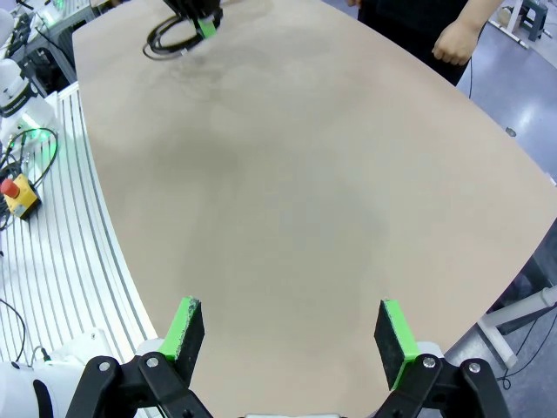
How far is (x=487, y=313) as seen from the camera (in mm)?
1054

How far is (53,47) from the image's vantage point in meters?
1.309

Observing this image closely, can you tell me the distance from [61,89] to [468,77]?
297.6 cm

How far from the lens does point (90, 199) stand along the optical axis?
0.598 m

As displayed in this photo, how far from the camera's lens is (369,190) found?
15.35 inches

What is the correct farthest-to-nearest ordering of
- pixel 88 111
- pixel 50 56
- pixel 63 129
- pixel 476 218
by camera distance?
pixel 50 56, pixel 63 129, pixel 88 111, pixel 476 218

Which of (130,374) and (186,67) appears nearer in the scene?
(130,374)

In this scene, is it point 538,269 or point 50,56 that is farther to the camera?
point 50,56

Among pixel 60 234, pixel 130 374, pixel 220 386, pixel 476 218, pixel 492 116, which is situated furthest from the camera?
pixel 492 116

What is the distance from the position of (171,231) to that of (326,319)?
21.8 centimetres

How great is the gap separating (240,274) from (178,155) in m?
0.206

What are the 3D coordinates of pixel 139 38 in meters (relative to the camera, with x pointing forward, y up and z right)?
(0.629, 0.431, -0.341)

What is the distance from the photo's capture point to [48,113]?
0.724 m

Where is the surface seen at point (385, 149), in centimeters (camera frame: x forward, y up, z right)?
(41.8, 9.3, 14.9)

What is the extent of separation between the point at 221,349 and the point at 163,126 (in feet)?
1.150

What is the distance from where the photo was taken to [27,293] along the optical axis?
1.672ft

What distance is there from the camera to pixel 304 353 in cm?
30.8

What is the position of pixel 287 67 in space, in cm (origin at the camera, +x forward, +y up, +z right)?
(51.3, 26.1, 1.4)

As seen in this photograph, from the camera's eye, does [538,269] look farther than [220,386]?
Yes

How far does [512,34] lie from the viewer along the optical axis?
2.095 m

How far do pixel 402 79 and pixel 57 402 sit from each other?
73.6 centimetres

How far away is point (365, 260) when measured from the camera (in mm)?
349

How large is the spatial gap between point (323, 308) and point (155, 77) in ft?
1.678
